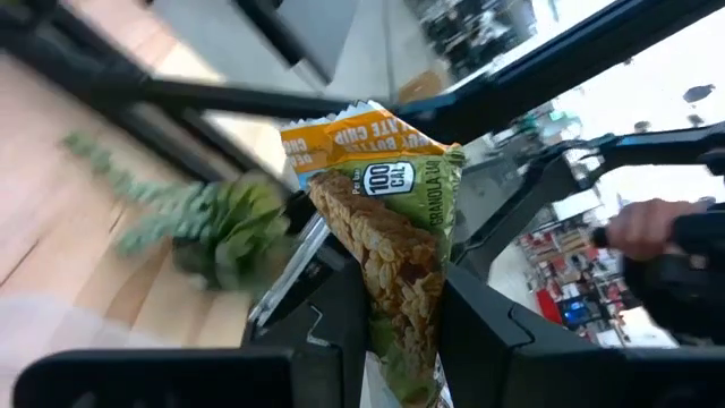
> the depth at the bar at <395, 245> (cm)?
Roughly 7.8 centimetres.
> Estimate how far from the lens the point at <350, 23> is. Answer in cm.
It's roughly 83.4 centimetres from the lens.
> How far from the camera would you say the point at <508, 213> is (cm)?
Close to 53.0 centimetres.
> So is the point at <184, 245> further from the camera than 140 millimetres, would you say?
Yes.
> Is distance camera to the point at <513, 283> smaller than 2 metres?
No.
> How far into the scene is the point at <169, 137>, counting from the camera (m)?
0.360 metres, roughly.
